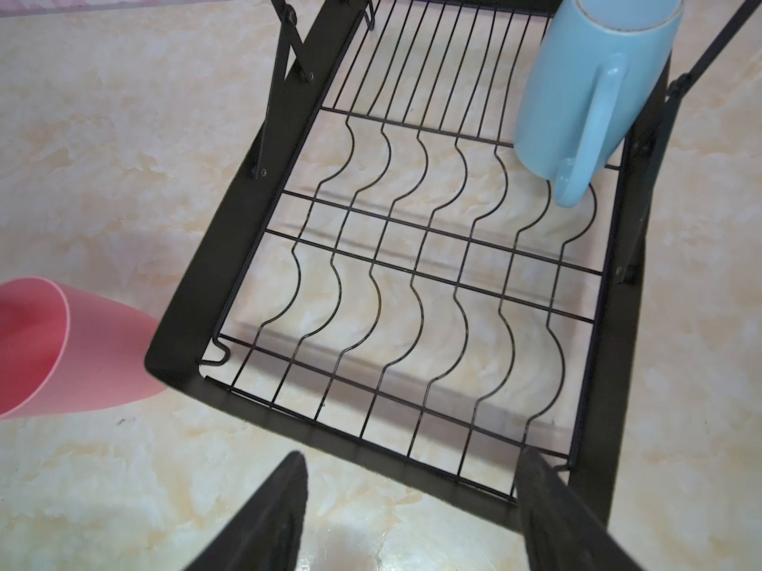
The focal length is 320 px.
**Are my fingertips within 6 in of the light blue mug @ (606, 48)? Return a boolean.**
False

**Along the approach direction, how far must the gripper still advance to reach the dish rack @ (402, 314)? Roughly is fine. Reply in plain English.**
Ignoring sideways offset, the dish rack @ (402, 314) is ahead of the fingertips along the gripper's axis by 15 cm.

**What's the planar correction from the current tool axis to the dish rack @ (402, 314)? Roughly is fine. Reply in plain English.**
Aligning the claw with the dish rack @ (402, 314) in the gripper frame takes 1 cm to the left and 4 cm down.

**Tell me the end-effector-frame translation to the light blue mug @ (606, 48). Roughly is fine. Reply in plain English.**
In the end effector's own frame, reaching the light blue mug @ (606, 48) takes a move of 11 cm to the right, 12 cm up and 15 cm forward.

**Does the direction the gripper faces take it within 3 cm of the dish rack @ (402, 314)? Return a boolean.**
False

